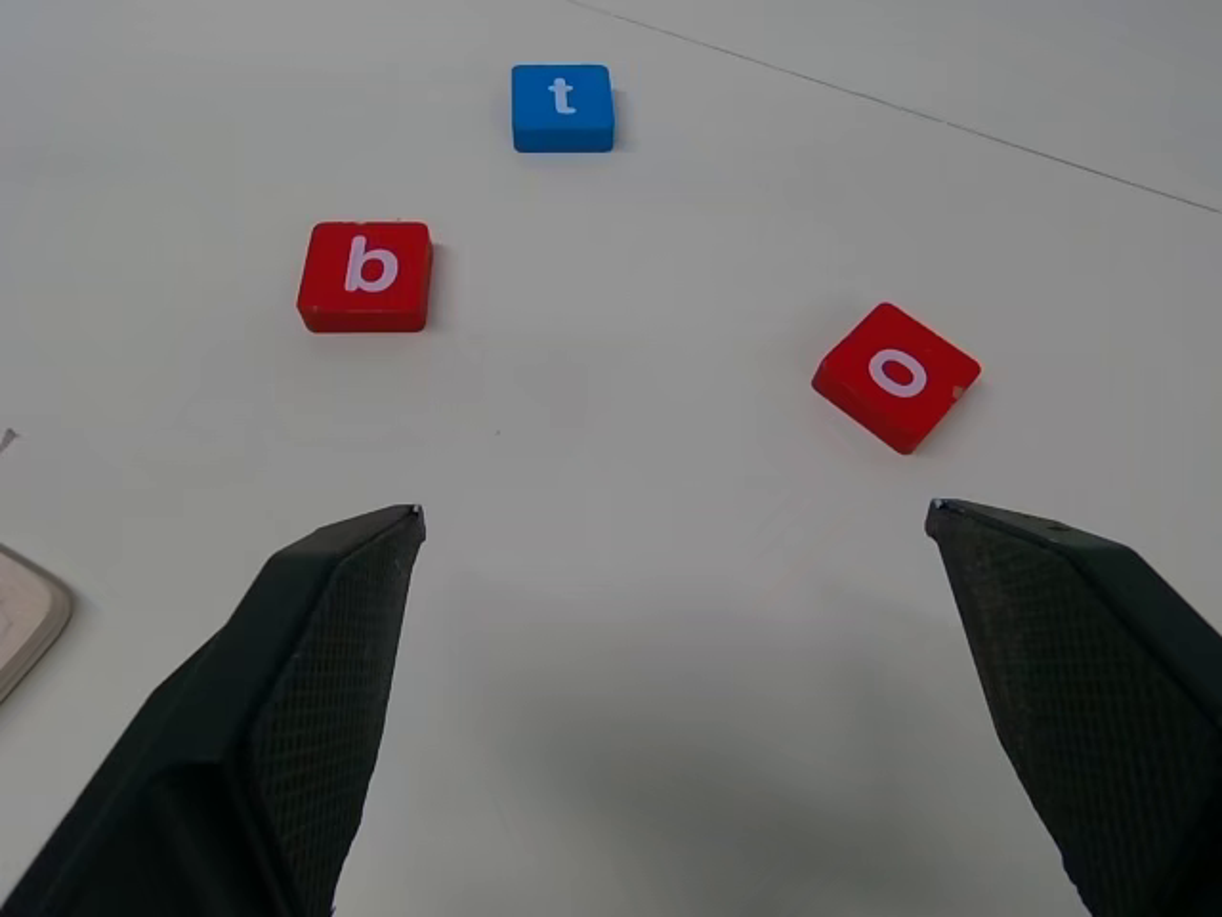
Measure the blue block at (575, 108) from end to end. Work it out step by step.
Actual size ≈ 3.1 cm
Opposite edges: (512, 108), (613, 108)
Size in pixels = 613 − 512 = 101 px
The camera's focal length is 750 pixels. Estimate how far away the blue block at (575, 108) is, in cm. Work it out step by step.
Depth = focal length × actual size ÷ size in pixels = 750 × 3.1 ÷ 101 = 23.0 cm
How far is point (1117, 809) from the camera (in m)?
0.07
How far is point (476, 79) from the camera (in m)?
0.25
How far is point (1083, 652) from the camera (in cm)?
7.2
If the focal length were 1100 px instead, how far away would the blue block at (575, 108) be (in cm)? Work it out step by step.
Depth = focal length × actual size ÷ size in pixels = 1100 × 3.1 ÷ 101 = 33.8 cm
